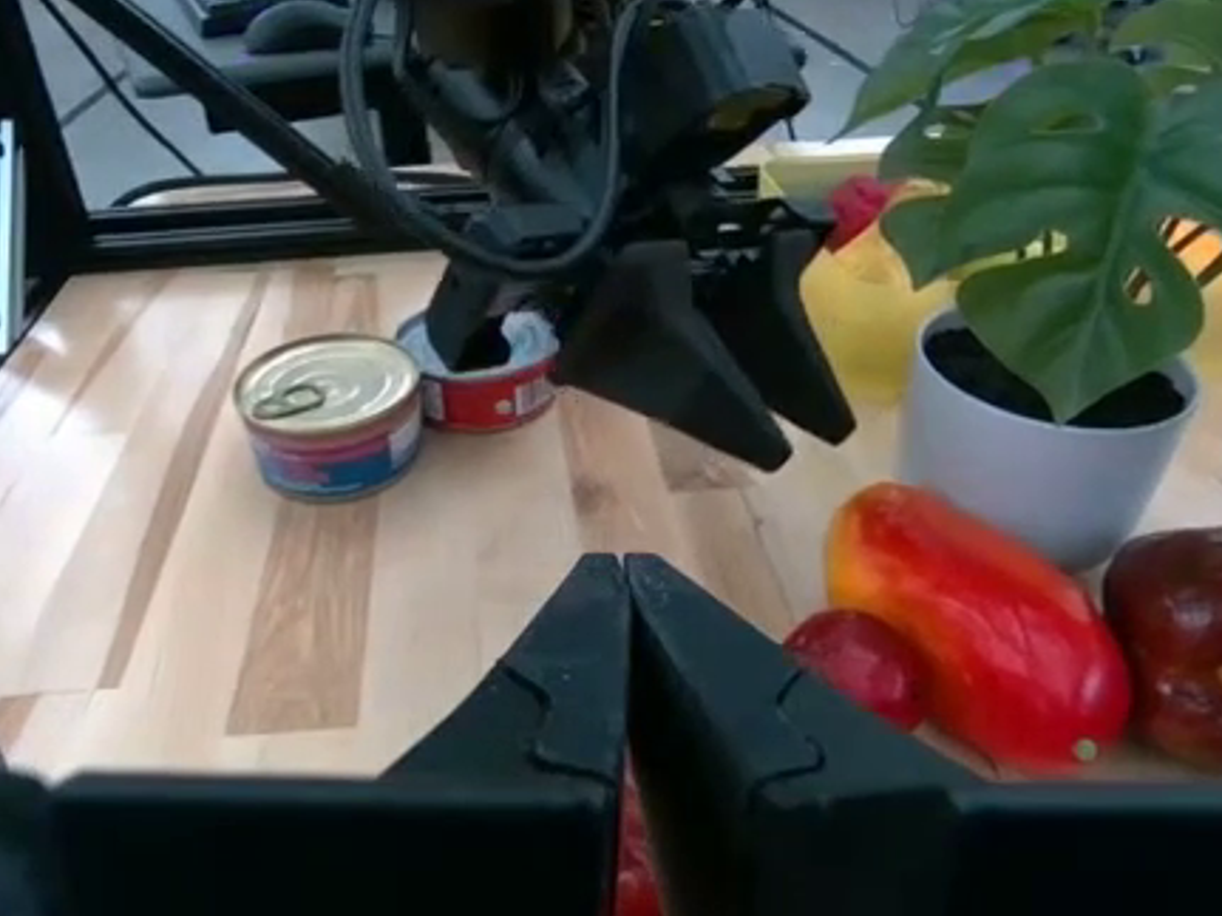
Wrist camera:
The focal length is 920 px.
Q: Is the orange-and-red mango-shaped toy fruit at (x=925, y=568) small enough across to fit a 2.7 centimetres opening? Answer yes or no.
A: no
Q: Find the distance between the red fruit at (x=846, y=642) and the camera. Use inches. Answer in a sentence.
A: From the viewpoint of this photo, the red fruit at (x=846, y=642) is 11.5 inches away.
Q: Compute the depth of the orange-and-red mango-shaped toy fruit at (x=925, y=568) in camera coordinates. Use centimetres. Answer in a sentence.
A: The orange-and-red mango-shaped toy fruit at (x=925, y=568) sits 30.7 centimetres from the camera.
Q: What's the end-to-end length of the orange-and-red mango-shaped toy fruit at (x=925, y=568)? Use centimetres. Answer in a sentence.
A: Physically, the orange-and-red mango-shaped toy fruit at (x=925, y=568) is about 11.0 centimetres in length.
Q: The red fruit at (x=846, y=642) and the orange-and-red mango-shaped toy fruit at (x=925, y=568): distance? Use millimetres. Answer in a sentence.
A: The actual distance between the red fruit at (x=846, y=642) and the orange-and-red mango-shaped toy fruit at (x=925, y=568) is close to 41 millimetres.
